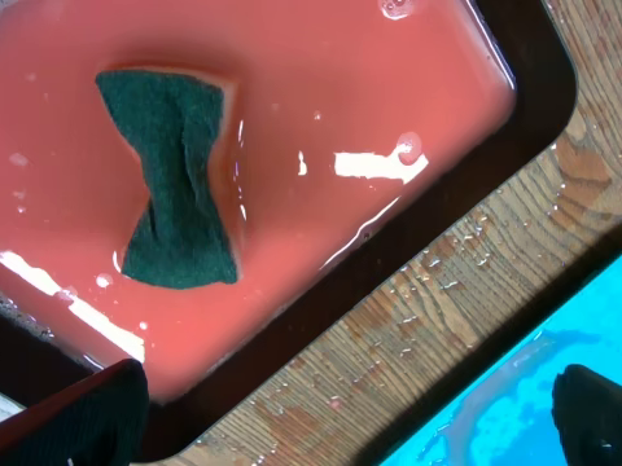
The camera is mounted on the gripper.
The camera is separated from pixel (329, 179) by 0.21 m.
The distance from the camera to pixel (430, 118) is 0.20 m.
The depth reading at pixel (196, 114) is 0.16 m.
